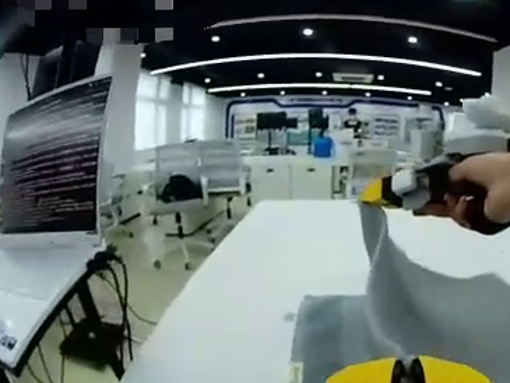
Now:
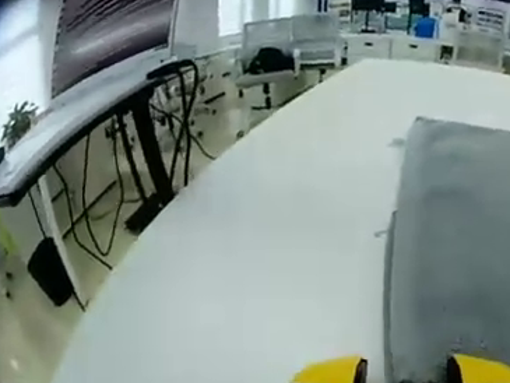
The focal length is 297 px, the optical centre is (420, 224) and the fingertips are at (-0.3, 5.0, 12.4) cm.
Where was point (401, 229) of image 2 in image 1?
out of view
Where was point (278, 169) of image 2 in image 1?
[202, 352]
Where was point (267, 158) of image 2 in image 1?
[189, 340]
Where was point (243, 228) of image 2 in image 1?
out of view
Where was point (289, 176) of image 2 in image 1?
[211, 359]
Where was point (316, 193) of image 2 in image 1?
[233, 373]
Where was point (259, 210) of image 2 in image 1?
out of view
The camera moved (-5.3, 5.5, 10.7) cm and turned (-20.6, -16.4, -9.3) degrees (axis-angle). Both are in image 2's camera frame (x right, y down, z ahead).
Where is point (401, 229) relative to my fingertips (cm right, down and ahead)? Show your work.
Match in image 1: out of view, so can't triangulate
Estimated depth ≈ 20.3 cm
Right of the camera = (x − centre x) × depth / focal length = (401 − 420) × 20.3 / 297 = -1.3 cm
Down from the camera = (y − centre y) × depth / focal length = (229 − 224) × 20.3 / 297 = 0.3 cm
From the fingertips = (right, down, depth) − fingertips = (-1.3, 0.3, 20.3) − (-0.3, 5.0, 12.4) = (-1.0, -4.7, 7.9) cm
Between the fingers? no
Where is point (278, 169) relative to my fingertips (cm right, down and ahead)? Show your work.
Match in image 1: (202, 352)
Lens distortion: too large to triangulate
Estimated depth ≈ 26.5 cm
Right of the camera ≈ -13.9 cm
Down from the camera ≈ -5.3 cm
From the fingertips = (right, down, depth) − fingertips = (-13.9, -5.3, 26.5) − (-0.3, 5.0, 12.4) = (-13.6, -10.3, 14.1) cm
Between the fingers? no
